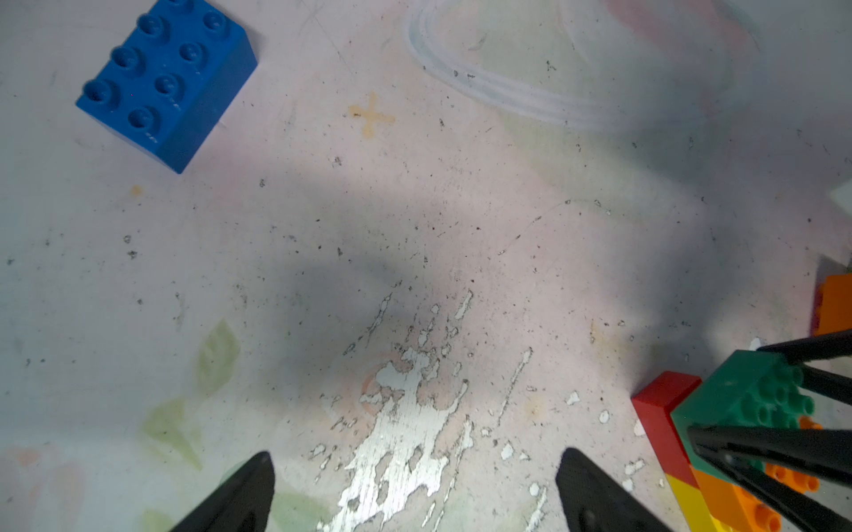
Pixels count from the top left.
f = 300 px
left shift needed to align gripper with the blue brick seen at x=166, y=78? Yes
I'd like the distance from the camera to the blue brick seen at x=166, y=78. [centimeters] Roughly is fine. 12 cm
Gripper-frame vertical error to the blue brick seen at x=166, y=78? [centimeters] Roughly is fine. Up: 10 cm
